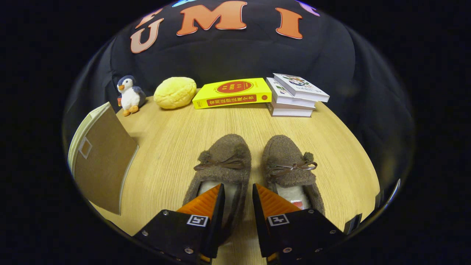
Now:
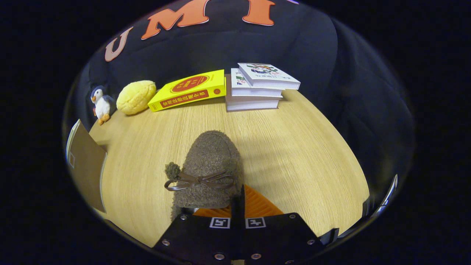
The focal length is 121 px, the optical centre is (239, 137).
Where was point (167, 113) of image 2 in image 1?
[213, 112]
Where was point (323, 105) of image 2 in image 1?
[340, 117]
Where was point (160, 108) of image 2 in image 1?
[205, 106]
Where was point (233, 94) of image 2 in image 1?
[278, 101]
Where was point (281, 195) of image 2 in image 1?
[323, 183]
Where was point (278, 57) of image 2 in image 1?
[304, 70]
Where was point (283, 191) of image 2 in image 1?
[324, 180]
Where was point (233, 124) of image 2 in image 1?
[280, 127]
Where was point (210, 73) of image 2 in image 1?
[252, 80]
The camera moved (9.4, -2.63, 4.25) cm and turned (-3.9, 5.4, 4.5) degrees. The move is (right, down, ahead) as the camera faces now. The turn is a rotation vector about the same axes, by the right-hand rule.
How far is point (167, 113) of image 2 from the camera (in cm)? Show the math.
Same point in image 1: (213, 112)
Lens distortion: too large to triangulate
Depth by eye ≈ 31.6 cm
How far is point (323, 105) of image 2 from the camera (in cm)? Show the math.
Same point in image 1: (340, 117)
Lens distortion: too large to triangulate
Depth by eye ≈ 72.7 cm
